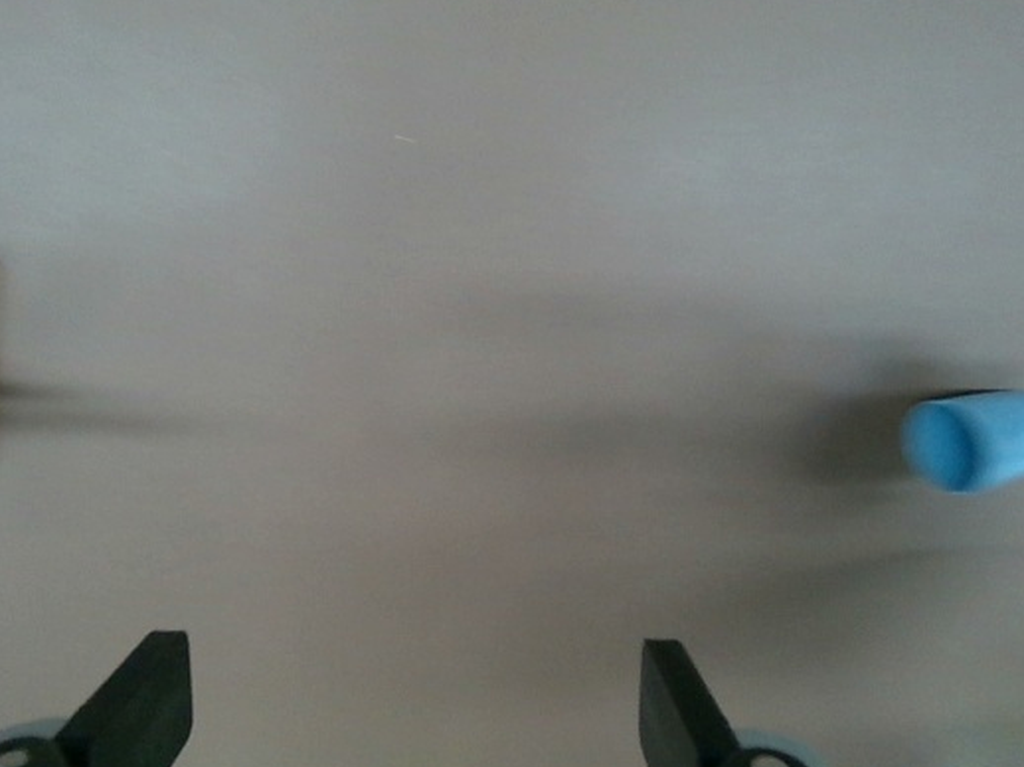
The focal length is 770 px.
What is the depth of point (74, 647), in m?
0.589
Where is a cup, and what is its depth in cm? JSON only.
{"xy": [995, 443], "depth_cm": 58.4}
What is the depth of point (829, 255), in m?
0.608
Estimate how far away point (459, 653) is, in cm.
63.6
